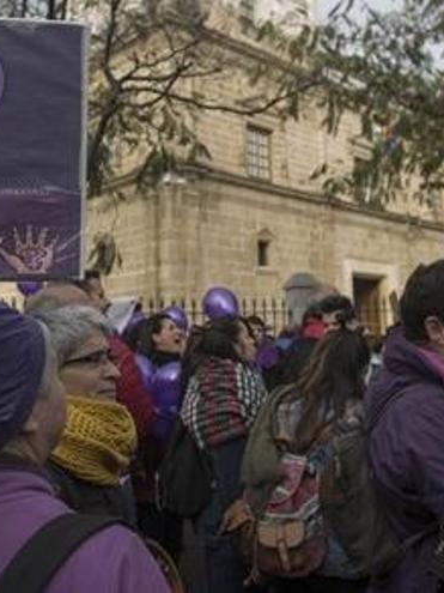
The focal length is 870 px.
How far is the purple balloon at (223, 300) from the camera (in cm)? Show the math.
Opposite edges: (202, 302), (239, 302)
Actual size ≈ 31.8 cm
Apparent size = 239 - 202 = 37 px
Depth = focal length × actual size / apparent size = 870 × 31.8 / 37 = 747.7 cm
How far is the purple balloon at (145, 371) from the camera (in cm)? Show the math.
Opposite edges: (139, 353), (149, 389)
Actual size ≈ 24.3 cm
Apparent size = √((149 - 139)² + (389 - 353)²) = 37 px
Depth = focal length × actual size / apparent size = 870 × 24.3 / 37 = 571.4 cm
